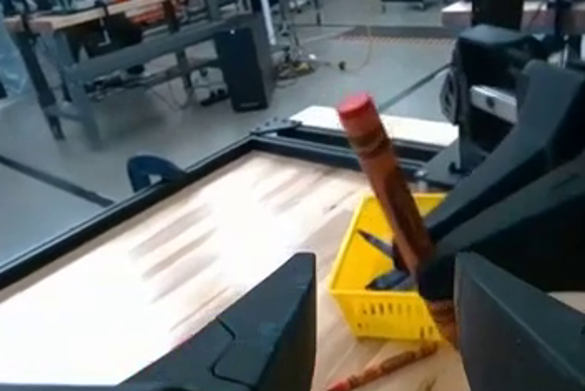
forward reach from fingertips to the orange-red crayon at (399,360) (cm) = 24.1
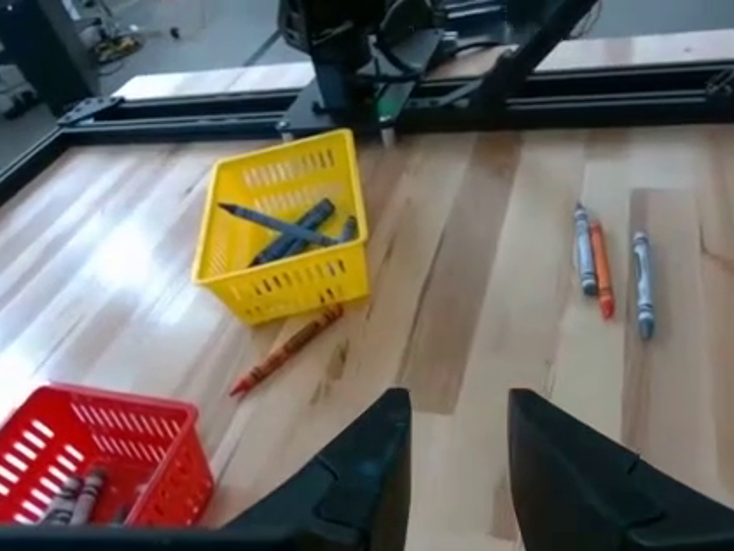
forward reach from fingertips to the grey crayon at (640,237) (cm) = 28.1
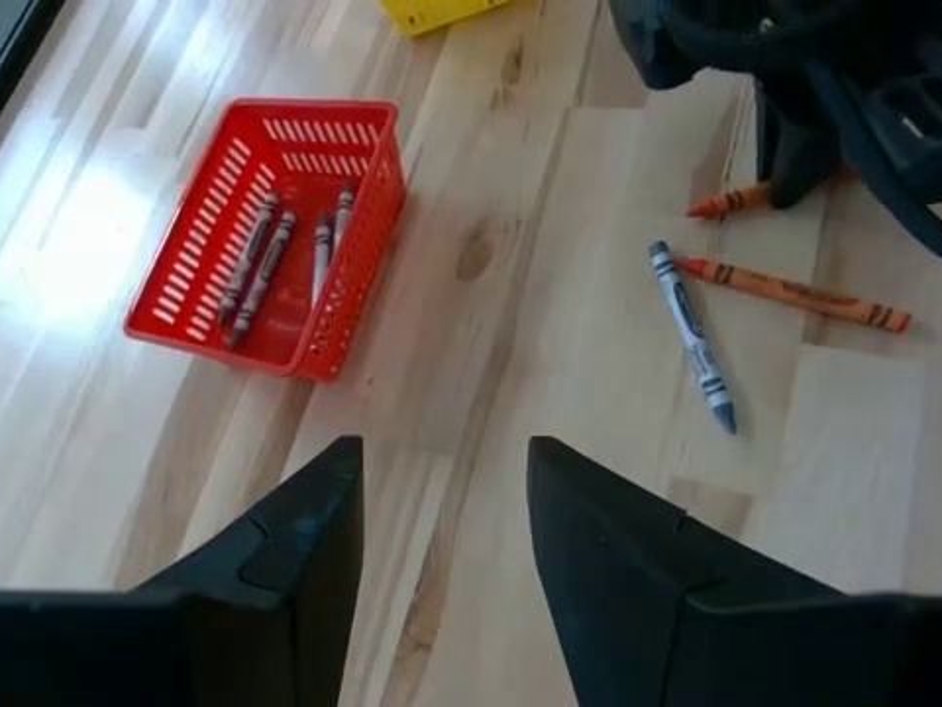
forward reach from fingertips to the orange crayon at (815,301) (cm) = 16.9
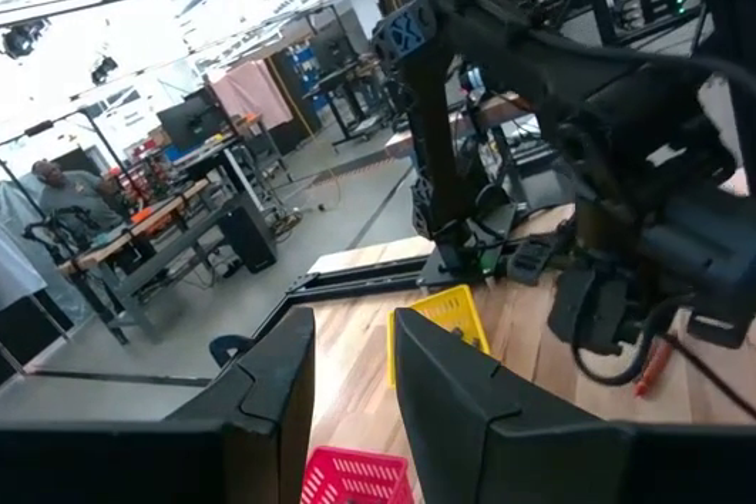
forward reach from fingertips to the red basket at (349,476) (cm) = 26.0
